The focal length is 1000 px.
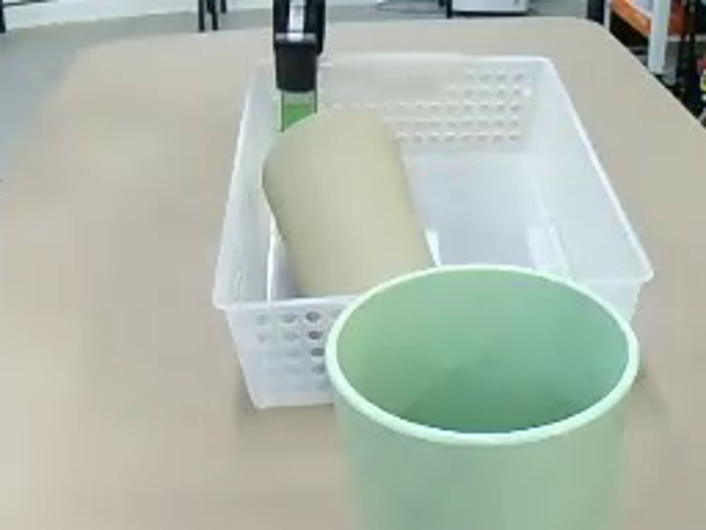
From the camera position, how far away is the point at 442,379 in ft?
1.067

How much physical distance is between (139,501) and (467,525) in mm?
246

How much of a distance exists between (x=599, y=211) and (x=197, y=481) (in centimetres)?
26.0

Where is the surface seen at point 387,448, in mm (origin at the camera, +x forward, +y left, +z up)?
(254, -8, -47)

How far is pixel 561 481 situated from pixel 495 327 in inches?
2.98

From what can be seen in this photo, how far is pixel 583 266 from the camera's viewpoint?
1.872 feet

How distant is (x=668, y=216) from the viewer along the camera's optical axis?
2.195 ft

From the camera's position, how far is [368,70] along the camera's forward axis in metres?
0.696

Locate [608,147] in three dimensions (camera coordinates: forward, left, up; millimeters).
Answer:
(773, -200, 94)

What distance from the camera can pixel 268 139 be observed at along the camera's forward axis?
67.5 centimetres

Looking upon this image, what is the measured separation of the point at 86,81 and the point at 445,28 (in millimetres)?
384

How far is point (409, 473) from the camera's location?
0.254 metres

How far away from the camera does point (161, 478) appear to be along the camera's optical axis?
1.545 ft

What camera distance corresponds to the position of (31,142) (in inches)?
33.30

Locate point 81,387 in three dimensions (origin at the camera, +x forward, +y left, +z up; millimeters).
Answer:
(536, 151, -65)

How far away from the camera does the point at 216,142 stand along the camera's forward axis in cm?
81.8

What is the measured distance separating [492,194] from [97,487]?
36.2 cm

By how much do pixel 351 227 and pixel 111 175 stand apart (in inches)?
12.66
